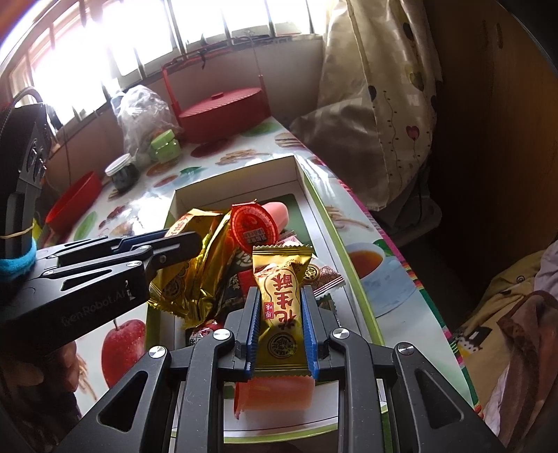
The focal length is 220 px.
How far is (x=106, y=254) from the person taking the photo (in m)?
0.124

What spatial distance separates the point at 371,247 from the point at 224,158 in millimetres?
277

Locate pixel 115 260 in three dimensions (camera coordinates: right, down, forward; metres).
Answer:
(-0.082, 0.012, 0.086)

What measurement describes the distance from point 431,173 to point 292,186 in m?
0.637

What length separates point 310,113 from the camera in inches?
23.41

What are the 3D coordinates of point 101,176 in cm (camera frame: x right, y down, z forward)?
(-60.1, -20.4, 52.2)

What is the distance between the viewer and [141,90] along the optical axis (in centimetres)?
34.8

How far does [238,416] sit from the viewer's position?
0.084m

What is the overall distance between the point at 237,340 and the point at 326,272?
0.084m

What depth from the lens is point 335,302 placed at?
0.480 feet

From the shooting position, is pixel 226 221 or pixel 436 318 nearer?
pixel 436 318

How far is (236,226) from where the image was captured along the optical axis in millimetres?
175

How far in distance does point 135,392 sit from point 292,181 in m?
0.245

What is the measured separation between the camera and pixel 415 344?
113 mm

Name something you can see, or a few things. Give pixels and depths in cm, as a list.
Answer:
- jelly cup [253,227]: 16.8 cm

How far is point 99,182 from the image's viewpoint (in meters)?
0.429

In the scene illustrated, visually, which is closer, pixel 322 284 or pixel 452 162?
pixel 322 284
